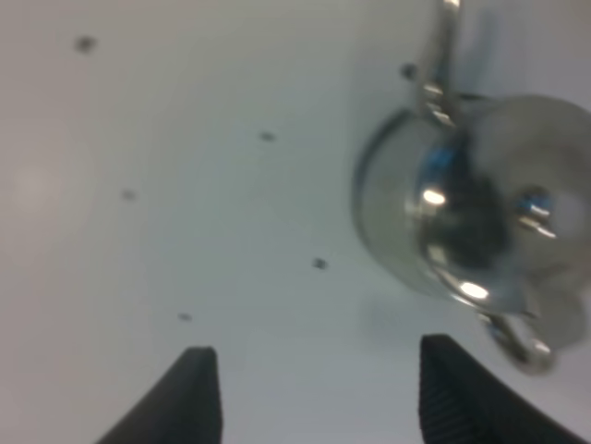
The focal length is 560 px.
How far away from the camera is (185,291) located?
0.934 ft

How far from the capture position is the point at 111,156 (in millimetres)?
275

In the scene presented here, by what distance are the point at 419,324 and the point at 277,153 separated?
0.116 metres

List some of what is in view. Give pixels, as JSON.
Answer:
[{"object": "teapot", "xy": [452, 208]}]

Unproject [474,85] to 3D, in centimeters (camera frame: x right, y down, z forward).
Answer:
(8.9, -6.9, 28.4)

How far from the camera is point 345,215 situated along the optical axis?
286 mm

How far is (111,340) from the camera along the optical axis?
11.21 inches

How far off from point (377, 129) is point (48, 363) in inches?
7.91

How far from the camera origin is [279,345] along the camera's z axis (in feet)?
0.959

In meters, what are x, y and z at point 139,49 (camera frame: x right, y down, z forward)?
(-0.075, -0.082, 0.270)

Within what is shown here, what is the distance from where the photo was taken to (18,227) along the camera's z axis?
27.5 cm

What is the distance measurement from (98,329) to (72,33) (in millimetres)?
143

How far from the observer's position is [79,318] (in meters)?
0.282

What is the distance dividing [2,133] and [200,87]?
0.315ft

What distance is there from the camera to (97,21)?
26.7 cm
